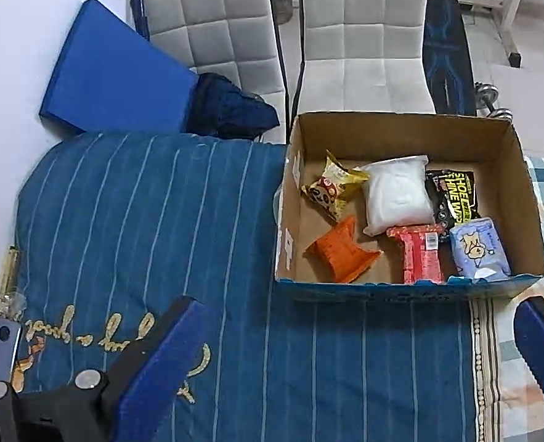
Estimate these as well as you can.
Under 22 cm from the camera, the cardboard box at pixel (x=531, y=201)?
no
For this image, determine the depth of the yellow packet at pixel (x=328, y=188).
52.9 cm
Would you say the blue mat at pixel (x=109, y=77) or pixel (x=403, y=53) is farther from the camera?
pixel (x=403, y=53)
